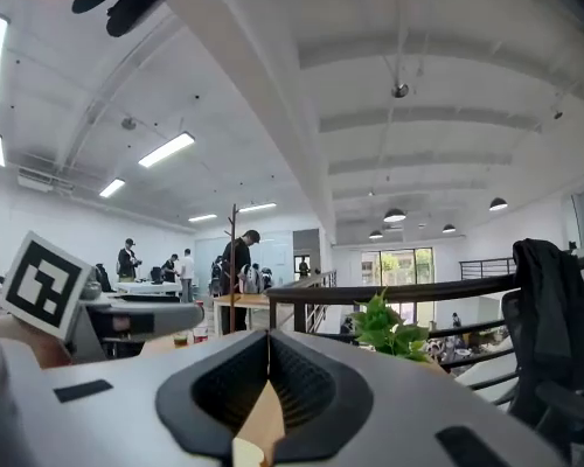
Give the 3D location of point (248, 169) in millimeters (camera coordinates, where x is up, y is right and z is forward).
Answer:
(1748, -1157, 4577)

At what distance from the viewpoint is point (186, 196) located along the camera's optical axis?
219.99 inches

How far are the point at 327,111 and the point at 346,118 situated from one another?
423 mm

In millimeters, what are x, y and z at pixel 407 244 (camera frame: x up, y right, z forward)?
(-390, 4602, 6564)

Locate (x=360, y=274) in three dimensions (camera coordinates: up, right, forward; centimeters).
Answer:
(-166.5, 282.7, 702.2)

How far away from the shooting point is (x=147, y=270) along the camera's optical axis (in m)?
4.891

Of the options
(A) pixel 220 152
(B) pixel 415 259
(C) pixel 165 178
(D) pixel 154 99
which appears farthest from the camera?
(B) pixel 415 259

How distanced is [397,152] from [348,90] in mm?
2286

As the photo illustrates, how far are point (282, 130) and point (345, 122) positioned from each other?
257.0 cm

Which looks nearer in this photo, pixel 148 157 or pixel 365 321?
pixel 365 321

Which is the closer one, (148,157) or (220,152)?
(148,157)

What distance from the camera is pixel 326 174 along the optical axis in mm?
4732

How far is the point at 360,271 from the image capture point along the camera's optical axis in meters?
7.044

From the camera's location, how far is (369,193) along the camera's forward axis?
5.804 m

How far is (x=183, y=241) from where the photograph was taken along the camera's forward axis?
6.040 meters

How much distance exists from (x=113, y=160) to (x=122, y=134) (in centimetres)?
112.4

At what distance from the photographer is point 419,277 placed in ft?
20.901

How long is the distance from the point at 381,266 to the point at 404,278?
42.13 inches

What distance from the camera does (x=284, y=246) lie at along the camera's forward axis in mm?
6123

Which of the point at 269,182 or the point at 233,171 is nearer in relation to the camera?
the point at 233,171

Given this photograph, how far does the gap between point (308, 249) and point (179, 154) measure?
4804mm

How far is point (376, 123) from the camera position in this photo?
10.067 feet

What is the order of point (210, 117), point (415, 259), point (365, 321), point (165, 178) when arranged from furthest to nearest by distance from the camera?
1. point (415, 259)
2. point (165, 178)
3. point (210, 117)
4. point (365, 321)
